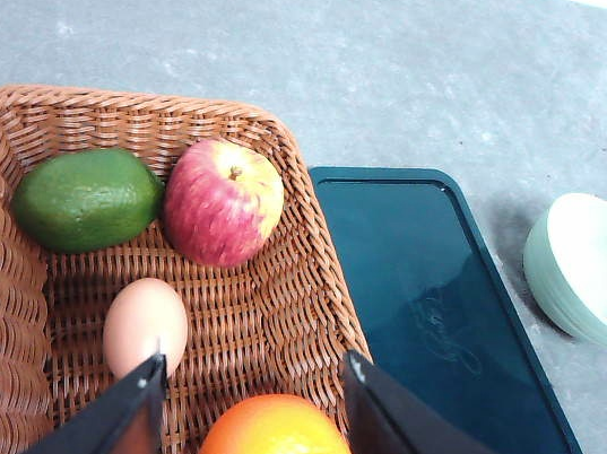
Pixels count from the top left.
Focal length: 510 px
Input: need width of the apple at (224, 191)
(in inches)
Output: approx. 2.7 inches
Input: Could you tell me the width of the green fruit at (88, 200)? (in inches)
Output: approx. 2.1 inches
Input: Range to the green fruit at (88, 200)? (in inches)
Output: approx. 10.8 inches
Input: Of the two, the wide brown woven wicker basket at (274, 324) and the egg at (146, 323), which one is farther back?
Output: the wide brown woven wicker basket
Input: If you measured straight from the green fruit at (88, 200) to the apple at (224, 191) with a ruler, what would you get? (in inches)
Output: approx. 2.9 inches
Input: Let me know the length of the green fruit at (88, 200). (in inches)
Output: approx. 3.2 inches
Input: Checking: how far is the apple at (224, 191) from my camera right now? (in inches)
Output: approx. 11.2 inches
